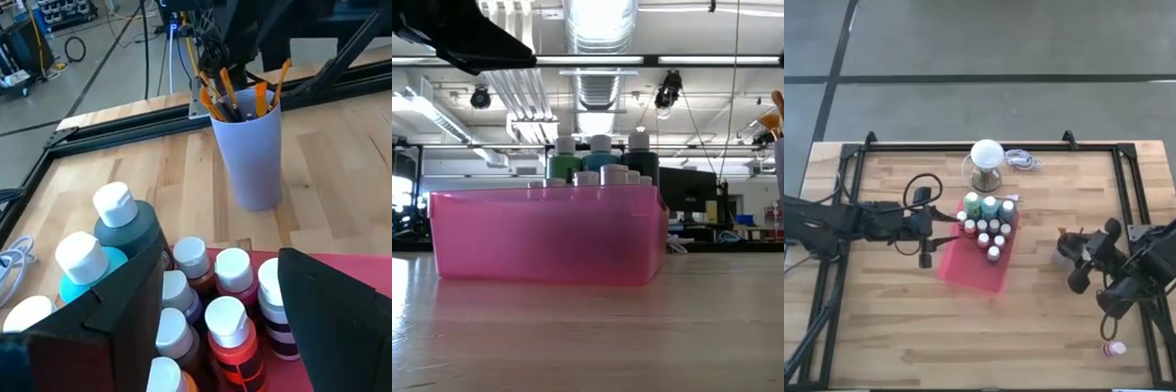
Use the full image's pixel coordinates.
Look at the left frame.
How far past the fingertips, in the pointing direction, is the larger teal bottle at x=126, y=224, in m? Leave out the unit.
0.141

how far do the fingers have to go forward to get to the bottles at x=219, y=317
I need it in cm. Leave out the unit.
9.2

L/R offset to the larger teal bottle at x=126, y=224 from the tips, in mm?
57 left

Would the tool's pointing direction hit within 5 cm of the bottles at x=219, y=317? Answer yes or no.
No

